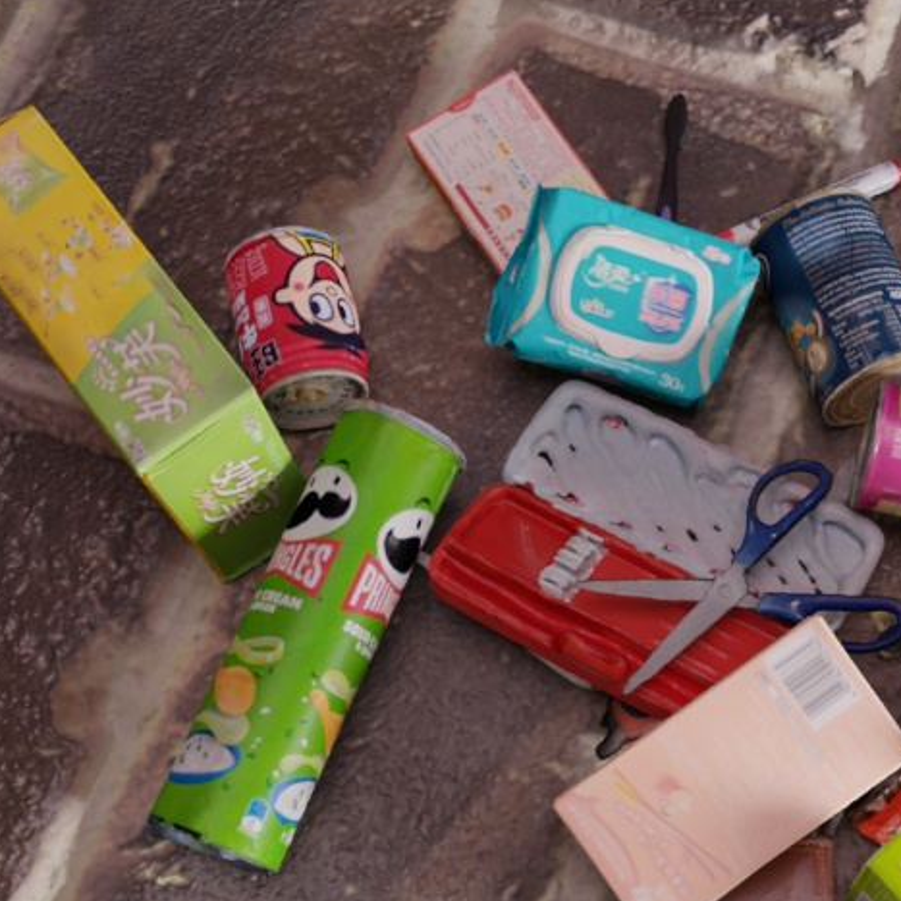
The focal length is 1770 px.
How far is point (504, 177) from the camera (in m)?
1.01
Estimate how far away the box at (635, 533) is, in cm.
92.2
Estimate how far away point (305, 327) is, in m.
0.94
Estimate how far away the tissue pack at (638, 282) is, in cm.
96.1
